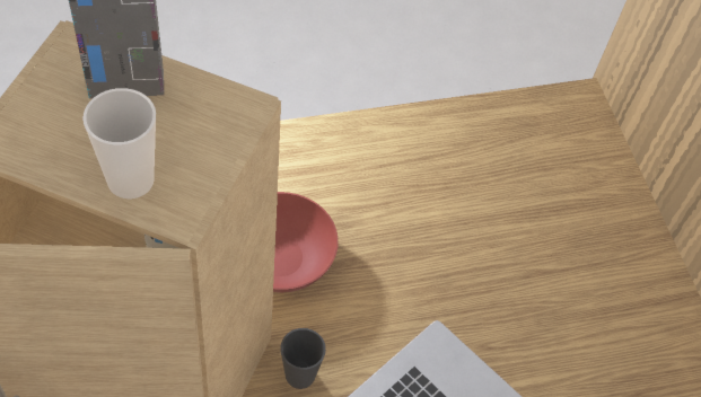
For the cup at (301, 354) and the spot at pixel (246, 299), how much farther from the camera is the first, in feet? Leave out the unit. Answer: 0.8
If you stretched a string from the spot at pixel (246, 299) straight to the spot at pixel (279, 193), how long would it be, in feet? Leave out the unit. Answer: 1.3
Is it the case that the spot at pixel (15, 302) lies farther from the camera than the spot at pixel (110, 236)? Write 1 for yes and 0 for no. Answer: 0
Please tell me the depth of the spot at pixel (500, 130) as seen from the camera. Give it in feet. Leave out the unit. Answer: 6.3
